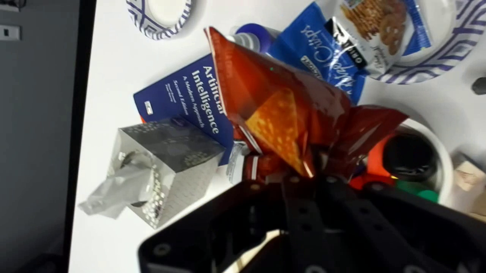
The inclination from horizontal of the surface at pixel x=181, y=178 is 85°.
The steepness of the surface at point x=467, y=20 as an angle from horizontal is 58°.
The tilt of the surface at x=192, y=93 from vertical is 89°.
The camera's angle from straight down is 31°.
